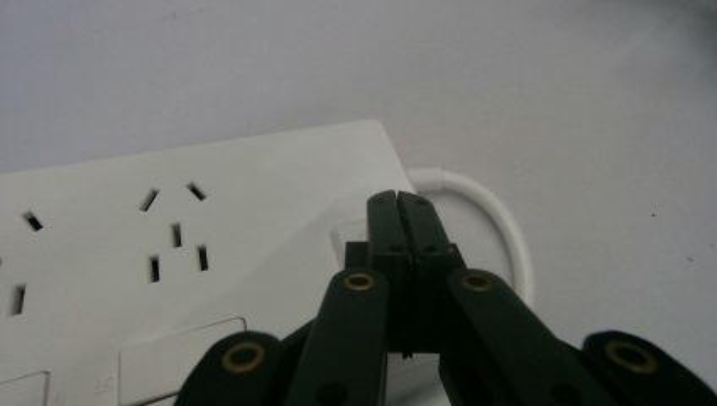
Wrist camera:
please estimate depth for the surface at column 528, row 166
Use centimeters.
17.2 cm
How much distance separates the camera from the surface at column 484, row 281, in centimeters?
7.2 cm
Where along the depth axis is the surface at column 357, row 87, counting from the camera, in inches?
7.4 in
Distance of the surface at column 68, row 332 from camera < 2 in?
no
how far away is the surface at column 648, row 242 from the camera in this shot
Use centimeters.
15.7 cm
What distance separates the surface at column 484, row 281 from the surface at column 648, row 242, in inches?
5.2 in
